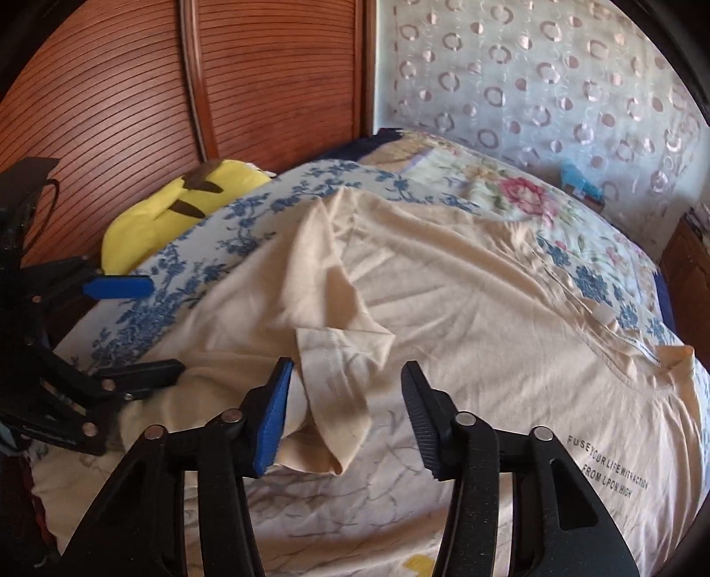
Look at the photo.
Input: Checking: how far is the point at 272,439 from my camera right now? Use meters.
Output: It's 0.072 meters away.
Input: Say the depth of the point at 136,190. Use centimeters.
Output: Somewhere near 49.3 centimeters.
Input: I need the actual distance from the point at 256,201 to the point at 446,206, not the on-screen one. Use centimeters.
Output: 18.4 centimeters or so.
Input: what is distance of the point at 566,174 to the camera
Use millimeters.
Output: Depth: 1160 millimeters.
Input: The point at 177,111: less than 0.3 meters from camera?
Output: no
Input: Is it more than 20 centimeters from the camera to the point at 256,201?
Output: yes
